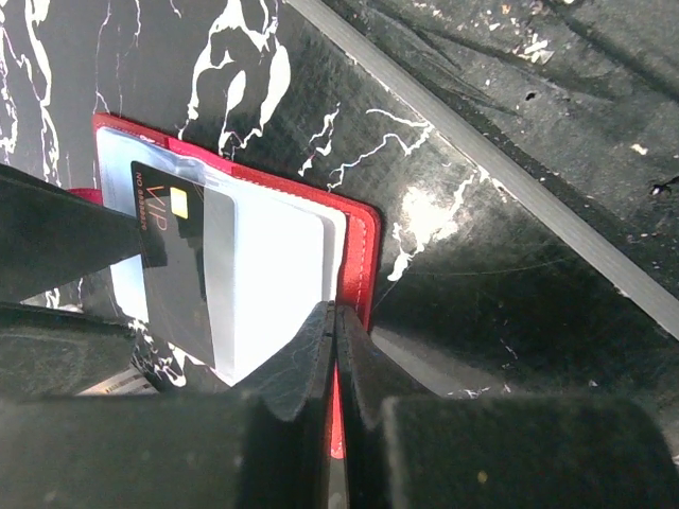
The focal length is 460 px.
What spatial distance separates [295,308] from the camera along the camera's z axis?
0.157m

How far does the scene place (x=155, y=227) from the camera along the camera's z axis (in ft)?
0.620

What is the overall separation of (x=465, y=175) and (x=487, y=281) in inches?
1.11

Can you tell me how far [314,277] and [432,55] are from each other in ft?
0.239

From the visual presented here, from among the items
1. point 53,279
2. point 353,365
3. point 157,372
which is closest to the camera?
point 353,365

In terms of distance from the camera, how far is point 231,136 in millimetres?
162

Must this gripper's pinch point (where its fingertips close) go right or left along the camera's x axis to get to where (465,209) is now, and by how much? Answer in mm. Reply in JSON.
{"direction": "right", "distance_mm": 34}

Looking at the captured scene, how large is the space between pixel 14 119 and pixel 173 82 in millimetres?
180

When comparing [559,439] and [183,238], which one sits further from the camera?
[183,238]

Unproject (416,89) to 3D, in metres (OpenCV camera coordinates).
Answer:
(0.020, -0.043, 0.120)

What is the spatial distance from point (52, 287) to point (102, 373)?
97 mm

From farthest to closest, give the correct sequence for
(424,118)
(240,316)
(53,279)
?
(53,279) → (240,316) → (424,118)

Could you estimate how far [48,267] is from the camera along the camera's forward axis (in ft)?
0.641

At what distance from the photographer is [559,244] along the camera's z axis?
10.5 centimetres

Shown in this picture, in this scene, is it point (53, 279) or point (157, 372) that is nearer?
point (53, 279)

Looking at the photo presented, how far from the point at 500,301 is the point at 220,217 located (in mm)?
98

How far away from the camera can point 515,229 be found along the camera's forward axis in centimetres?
11.0

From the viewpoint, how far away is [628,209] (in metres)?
0.103

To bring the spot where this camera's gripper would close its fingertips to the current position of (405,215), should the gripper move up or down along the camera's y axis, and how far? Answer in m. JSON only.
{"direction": "up", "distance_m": 0.030}

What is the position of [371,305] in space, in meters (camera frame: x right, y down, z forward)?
(0.010, 0.016, 0.147)

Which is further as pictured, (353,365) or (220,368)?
(220,368)

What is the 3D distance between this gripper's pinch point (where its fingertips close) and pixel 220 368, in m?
0.076

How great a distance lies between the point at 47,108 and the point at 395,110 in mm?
221

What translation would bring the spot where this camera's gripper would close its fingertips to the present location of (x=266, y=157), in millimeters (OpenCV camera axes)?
(-23, -52, 6)

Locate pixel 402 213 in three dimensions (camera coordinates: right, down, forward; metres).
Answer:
(0.018, -0.011, 0.129)

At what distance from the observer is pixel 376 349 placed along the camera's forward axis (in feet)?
0.332

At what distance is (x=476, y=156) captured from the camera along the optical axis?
112 mm
